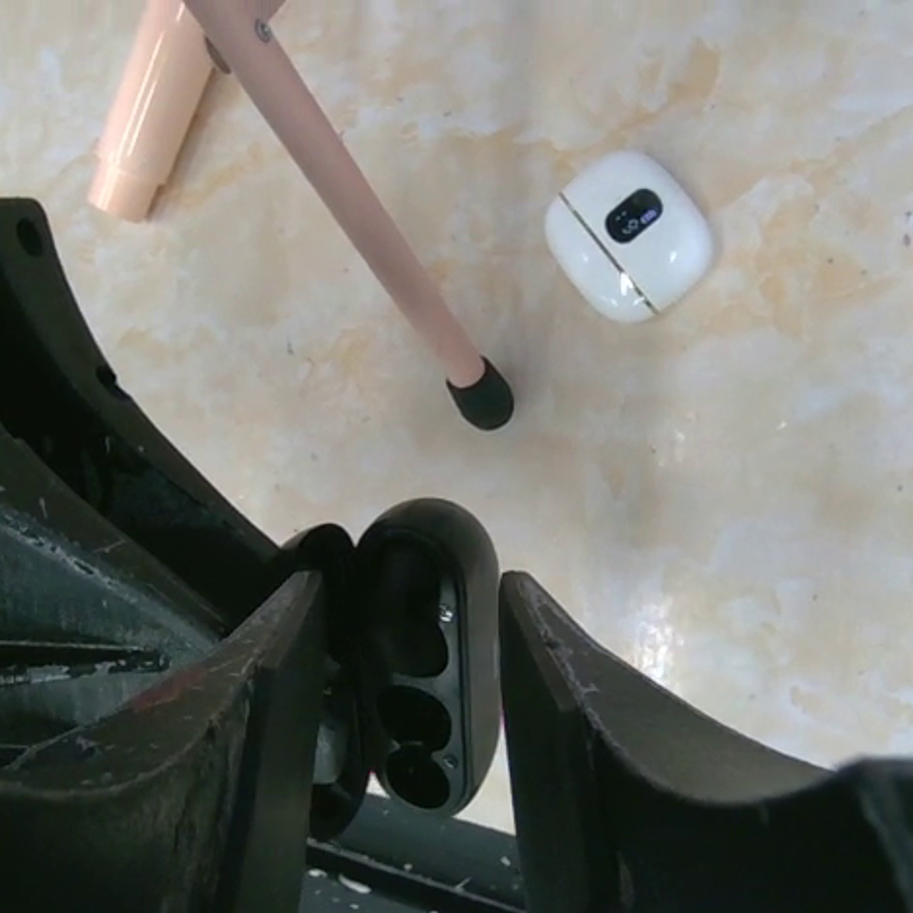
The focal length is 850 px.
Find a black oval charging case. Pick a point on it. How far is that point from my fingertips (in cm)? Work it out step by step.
Where the fingertips would meet: pixel (412, 589), depth: about 14.9 cm
Black oval charging case: pixel (425, 559), depth: about 15.3 cm
Forward = object depth - fingertip depth = 15.3 - 14.9 = 0.4 cm
Right of the fingertips: about 0.2 cm
Down from the fingertips: about -0.5 cm
Straight-line distance = sqrt(forward^2 + right^2 + down^2) = sqrt(0.4^2 + 0.2^2 + (-0.5)^2) = 0.7 cm
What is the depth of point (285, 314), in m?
0.354
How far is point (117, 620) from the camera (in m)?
0.142
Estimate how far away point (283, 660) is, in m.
0.104
